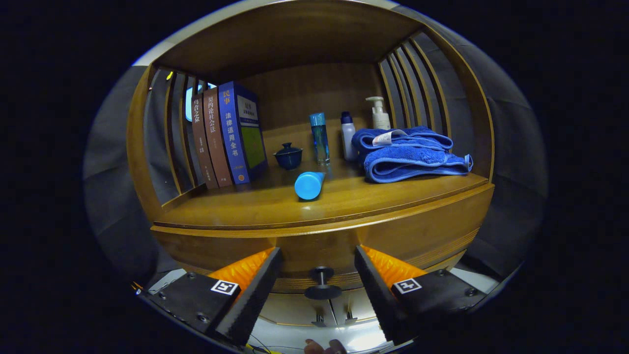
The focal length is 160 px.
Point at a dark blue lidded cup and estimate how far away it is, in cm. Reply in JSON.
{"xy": [288, 156], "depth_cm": 35.2}
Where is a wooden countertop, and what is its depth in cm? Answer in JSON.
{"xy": [255, 206], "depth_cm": 19.0}
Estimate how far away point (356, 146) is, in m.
0.24
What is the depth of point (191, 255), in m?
0.14
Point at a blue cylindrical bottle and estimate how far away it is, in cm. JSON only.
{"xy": [310, 184], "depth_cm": 18.1}
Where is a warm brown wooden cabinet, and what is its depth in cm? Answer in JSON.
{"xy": [314, 241], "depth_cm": 12.9}
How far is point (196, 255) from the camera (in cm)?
13.7
